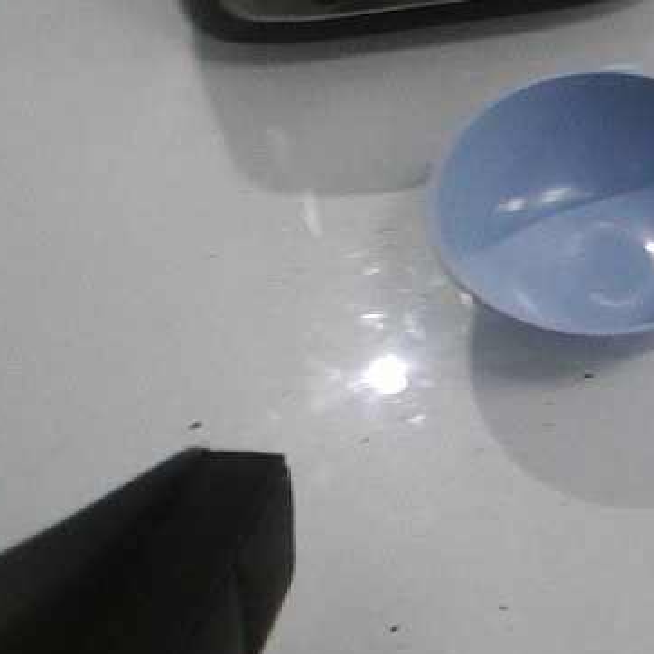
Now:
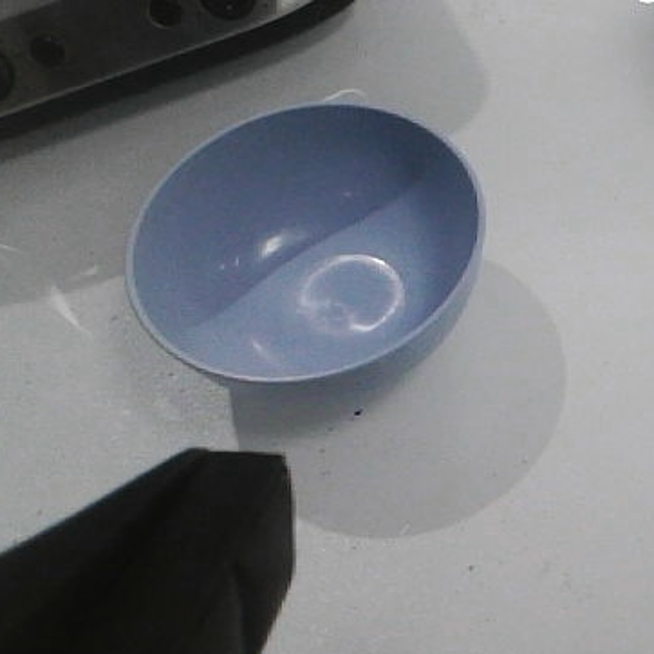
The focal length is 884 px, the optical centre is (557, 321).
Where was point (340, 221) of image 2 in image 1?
[613, 189]
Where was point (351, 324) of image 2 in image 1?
[603, 292]
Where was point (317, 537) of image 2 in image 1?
[529, 485]
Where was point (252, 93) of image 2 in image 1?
[549, 46]
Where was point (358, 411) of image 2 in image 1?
[589, 374]
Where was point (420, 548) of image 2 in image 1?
[626, 521]
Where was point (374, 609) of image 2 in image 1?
[573, 565]
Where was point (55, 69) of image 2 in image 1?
out of view
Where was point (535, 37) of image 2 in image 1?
out of view
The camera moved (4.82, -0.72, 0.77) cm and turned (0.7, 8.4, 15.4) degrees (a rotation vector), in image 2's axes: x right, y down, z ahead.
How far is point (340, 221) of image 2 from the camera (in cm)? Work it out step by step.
Match in image 1: (613, 189)
Lens distortion: small
Without the rotation = (613, 189) rotated by (-0.7, -8.4, -15.4) degrees = (449, 207)
Disparity in x = 449 - 340 = 109 px
Pixels from centre = 449 - 557 = -108 px
Depth = (focal length * move right - pixels from centre * move ahead) / disparity = (884 * 4.82 - (-108) * 0.77) / 109 = (4260.88 - (-83.16)) / 109 = 4344.04 / 109 = 39.9 cm
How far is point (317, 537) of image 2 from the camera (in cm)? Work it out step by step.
Match in image 1: (529, 485)
Lens distortion: small
Without the rotation = (529, 485) rotated by (-0.7, -8.4, -15.4) degrees = (446, 517)
Disparity in x = 446 - 317 = 129 px
Pixels from centre = 446 - 557 = -111 px
Depth = (focal length * move right - pixels from centre * move ahead) / disparity = (884 * 4.82 - (-111) * 0.77) / 129 = (4260.88 - (-85.47)) / 129 = 4346.35 / 129 = 33.7 cm
